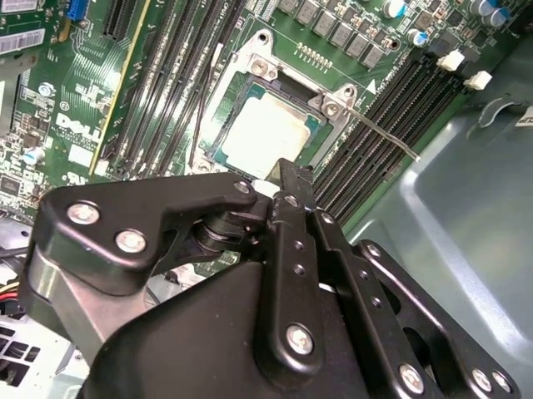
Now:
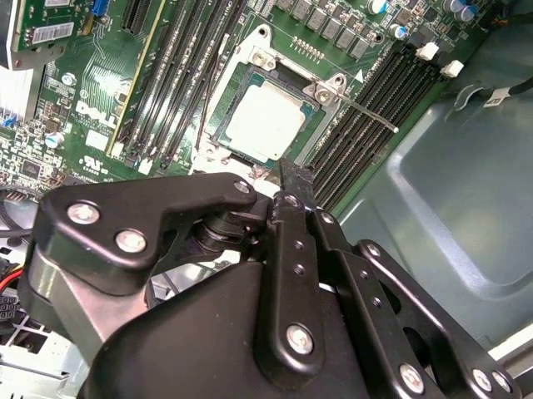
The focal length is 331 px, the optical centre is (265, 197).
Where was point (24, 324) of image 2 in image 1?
[4, 352]
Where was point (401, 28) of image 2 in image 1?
[421, 34]
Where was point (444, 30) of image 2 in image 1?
[469, 35]
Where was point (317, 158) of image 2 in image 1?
[323, 176]
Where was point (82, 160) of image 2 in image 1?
[66, 177]
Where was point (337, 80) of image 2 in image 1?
[347, 91]
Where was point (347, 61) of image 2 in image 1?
[359, 70]
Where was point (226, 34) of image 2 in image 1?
[222, 40]
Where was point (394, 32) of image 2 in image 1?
[412, 39]
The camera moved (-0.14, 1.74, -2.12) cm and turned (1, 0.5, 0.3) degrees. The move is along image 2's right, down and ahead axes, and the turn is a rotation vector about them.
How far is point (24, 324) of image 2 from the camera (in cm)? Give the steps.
Match in image 1: (4, 352)
Lens distortion: small
Corrected for the turn = (4, 352) rotated by (-1, -0.5, -0.3) degrees = (-2, 362)
Shift in y = 362 - 324 = 38 px
Pixels from centre = 362 - 197 = 165 px
Depth = (focal length * move down - pixels from centre * move ahead) / shift = (331 * 1.74 - 165 * (-2.12)) / 38 = (575.94 - (-349.8)) / 38 = 925.74 / 38 = 24.4 cm
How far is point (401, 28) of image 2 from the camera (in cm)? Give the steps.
Match in image 1: (421, 34)
Lens distortion: small
Corrected for the turn = (421, 34) rotated by (-1, -0.5, -0.3) degrees = (415, 41)
Shift in x = 415 - 401 = 14 px
Pixels from centre = 415 - 265 = 150 px
Depth = (focal length * move right - pixels from centre * move ahead) / shift = (331 * (-0.14) - 150 * (-2.12)) / 14 = (-46.34 - (-318)) / 14 = 271.66 / 14 = 19.4 cm
